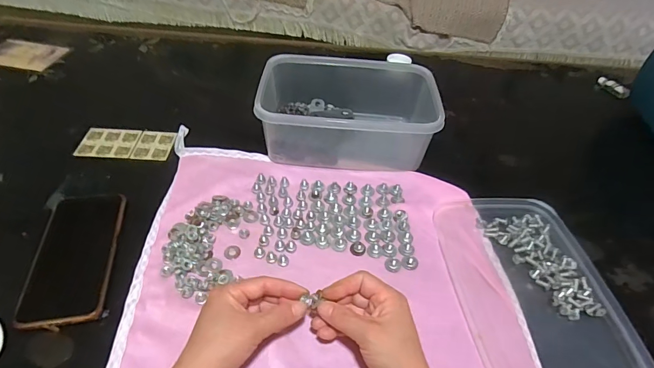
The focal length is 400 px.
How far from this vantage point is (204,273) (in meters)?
0.425

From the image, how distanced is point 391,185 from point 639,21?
3.541 feet

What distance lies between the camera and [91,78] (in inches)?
26.07

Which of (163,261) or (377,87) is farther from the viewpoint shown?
(377,87)

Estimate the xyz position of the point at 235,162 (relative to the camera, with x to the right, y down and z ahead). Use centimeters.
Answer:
(-12.6, -3.0, 54.3)

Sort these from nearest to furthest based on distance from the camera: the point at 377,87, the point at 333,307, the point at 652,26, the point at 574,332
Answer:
the point at 333,307
the point at 574,332
the point at 377,87
the point at 652,26

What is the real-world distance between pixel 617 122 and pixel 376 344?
654mm

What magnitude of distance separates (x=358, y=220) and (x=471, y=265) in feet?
0.456

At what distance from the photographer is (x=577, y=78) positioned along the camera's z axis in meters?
0.758

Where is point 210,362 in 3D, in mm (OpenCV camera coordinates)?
(-91, 139, 308)

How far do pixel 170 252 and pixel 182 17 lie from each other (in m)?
0.992

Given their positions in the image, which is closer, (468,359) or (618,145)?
(468,359)

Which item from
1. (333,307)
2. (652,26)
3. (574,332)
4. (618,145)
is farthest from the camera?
(652,26)

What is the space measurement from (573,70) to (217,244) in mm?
740

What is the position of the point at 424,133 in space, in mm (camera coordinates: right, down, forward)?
(125, -65, 507)

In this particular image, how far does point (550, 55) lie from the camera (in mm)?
1192

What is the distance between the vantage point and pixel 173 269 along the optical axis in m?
0.423

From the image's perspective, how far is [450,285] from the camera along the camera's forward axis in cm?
43.1

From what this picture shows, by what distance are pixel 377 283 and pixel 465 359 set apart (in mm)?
115

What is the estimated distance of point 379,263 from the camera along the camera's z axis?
0.446 meters

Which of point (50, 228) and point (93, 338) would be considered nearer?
point (93, 338)

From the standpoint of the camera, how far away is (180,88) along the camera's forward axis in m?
0.662

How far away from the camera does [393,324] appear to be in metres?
0.336
